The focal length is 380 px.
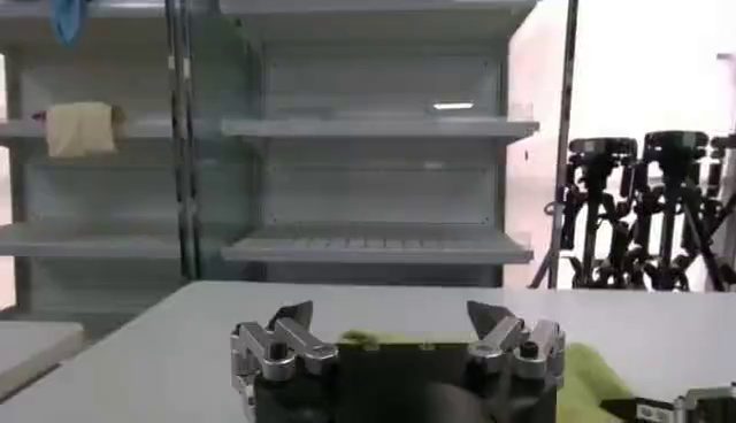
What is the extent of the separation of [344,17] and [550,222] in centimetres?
106.5

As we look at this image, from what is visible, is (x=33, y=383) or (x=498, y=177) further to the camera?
(x=498, y=177)

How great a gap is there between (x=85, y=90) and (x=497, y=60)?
5.155 ft

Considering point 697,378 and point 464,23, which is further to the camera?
point 464,23

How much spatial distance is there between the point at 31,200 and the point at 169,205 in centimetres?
55.2

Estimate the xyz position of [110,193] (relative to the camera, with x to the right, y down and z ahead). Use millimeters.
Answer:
(-1016, -89, 1481)

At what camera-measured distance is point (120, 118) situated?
110.5cm

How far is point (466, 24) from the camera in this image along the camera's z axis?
3.876 ft

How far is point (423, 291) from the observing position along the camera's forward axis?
59.7cm

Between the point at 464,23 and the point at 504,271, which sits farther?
the point at 504,271

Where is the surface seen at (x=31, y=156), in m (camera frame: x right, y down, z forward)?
(-1.315, -0.231, 1.467)

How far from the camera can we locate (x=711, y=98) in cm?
157.6

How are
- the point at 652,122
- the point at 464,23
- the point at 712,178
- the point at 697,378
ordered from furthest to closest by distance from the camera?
the point at 652,122
the point at 712,178
the point at 464,23
the point at 697,378

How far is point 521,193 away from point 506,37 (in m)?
0.57

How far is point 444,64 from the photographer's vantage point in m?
1.40

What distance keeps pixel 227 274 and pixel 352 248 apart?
0.40 m

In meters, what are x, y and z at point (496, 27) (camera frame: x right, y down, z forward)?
(0.403, -0.600, 1.195)

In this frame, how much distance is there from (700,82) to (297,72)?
1.65 meters

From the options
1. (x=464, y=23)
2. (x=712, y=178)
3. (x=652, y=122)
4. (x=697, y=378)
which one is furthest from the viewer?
(x=652, y=122)

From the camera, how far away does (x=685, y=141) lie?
3.857ft

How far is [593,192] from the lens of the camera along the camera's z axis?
1189mm

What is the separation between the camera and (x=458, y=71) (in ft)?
4.59

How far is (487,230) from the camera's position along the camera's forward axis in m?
1.35
